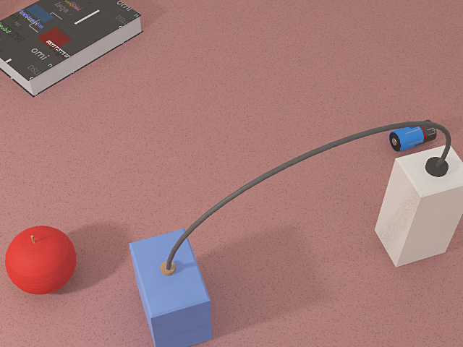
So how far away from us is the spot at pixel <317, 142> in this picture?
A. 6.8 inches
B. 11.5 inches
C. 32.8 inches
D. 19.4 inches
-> C.
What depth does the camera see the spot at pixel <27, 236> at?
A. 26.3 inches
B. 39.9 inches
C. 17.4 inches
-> A.
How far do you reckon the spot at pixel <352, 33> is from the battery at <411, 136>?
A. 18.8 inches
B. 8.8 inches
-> B.
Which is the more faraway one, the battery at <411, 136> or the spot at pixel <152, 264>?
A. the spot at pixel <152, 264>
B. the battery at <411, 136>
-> B.
